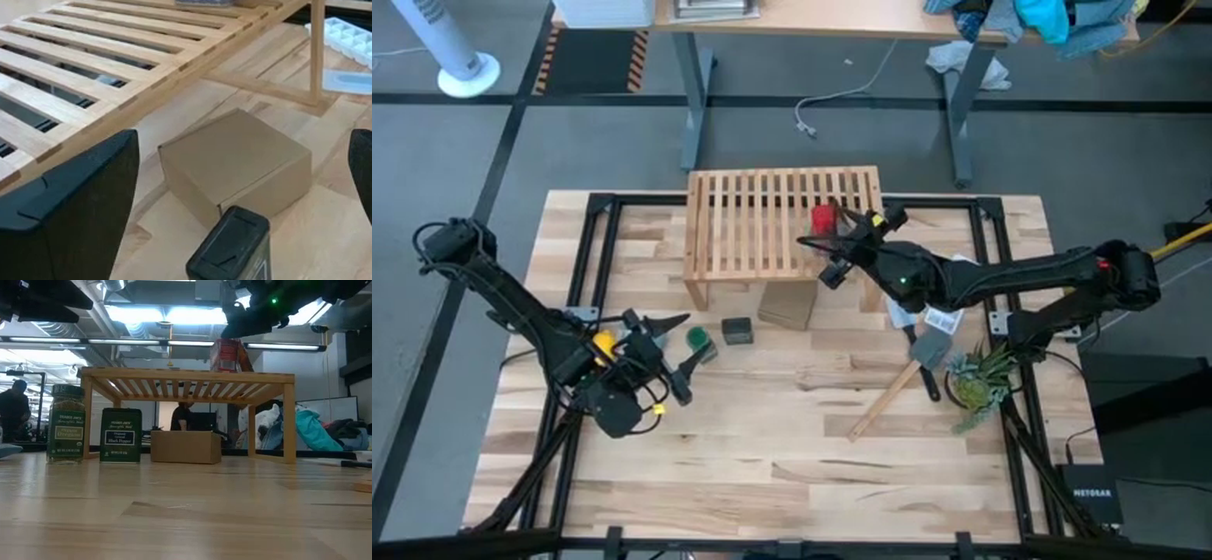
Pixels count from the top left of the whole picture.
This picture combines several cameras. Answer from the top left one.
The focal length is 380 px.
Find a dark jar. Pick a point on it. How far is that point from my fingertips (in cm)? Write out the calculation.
Where the fingertips would meet: pixel (238, 151), depth ≈ 11.0 cm
Dark jar: pixel (229, 250), depth ≈ 23.5 cm
Forward = object depth - fingertip depth = 23.5 - 11.0 = 12.5 cm
Right of the fingertips ≈ 0.5 cm
Down from the fingertips ≈ 8.4 cm
Distance = √(forward² + right² + down²) = √(12.5² + 0.5² + 8.4²) = 15.1 cm
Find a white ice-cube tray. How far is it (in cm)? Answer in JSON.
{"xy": [358, 45], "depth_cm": 63.1}
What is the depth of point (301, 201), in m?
0.373
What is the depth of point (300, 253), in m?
0.323
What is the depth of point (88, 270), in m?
0.074
